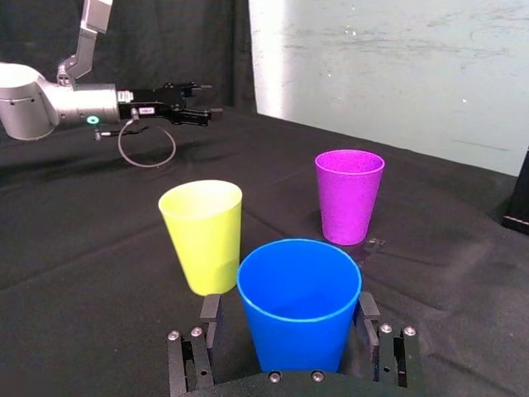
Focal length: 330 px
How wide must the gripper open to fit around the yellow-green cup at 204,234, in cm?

5.3

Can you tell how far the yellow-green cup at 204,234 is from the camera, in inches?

9.0

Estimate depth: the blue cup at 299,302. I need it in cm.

21.5

